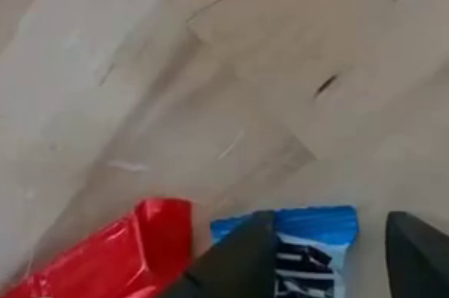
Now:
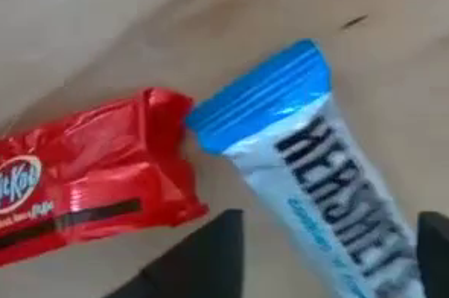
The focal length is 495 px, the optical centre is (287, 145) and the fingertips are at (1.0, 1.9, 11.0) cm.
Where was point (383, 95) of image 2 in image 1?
[388, 148]
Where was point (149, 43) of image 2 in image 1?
[129, 153]
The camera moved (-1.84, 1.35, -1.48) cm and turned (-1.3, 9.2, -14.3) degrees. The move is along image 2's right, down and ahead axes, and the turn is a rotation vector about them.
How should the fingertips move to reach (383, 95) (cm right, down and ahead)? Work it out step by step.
Match in image 1: (388, 148)
Lens distortion: small
Without the rotation = (388, 148) rotated by (1.3, -9.2, 14.3) degrees = (306, 152)
Shift in x = 306 - 383 = -77 px
Pixels from centre = 306 - 287 = 19 px
Depth = (focal length × move right - pixels from centre × move ahead) / shift = (495 × (-1.84) - 19 × (-1.48)) / (-77) = (-910.8 - (-28.12)) / (-77) = -882.68 / (-77) = 11.5 cm
Right of the camera = (x - centre x) × depth / focal length = (383 - 287) × 11.5 / 495 = 2.2 cm
Down from the camera = (y - centre y) × depth / focal length = (95 - 145) × 11.5 / 495 = -1.2 cm
Offset = (right, down, depth) - fingertips = (2.2, -1.2, 11.5) - (1.0, 1.9, 11.0) = (1.2, -3.1, 0.5) cm
Is that point where the fingertips would close? no
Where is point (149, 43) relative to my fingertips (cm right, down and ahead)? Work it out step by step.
Match in image 1: (129, 153)
Lens distortion: small
Without the rotation = (129, 153) rotated by (1.3, -9.2, 14.3) degrees = (41, 90)
Shift in x = 41 - 149 = -108 px
Pixels from centre = 41 - 287 = -246 px
Depth = (focal length × move right - pixels from centre × move ahead) / shift = (495 × (-1.84) - (-246) × (-1.48)) / (-108) = (-910.8 - 364.08) / (-108) = -1274.88 / (-108) = 11.8 cm
Right of the camera = (x - centre x) × depth / focal length = (149 - 287) × 11.8 / 495 = -3.3 cm
Down from the camera = (y - centre y) × depth / focal length = (43 - 145) × 11.8 / 495 = -2.4 cm
Offset = (right, down, depth) - fingertips = (-3.3, -2.4, 11.8) - (1.0, 1.9, 11.0) = (-4.3, -4.3, 0.8) cm
Is that point where the fingertips would close? no
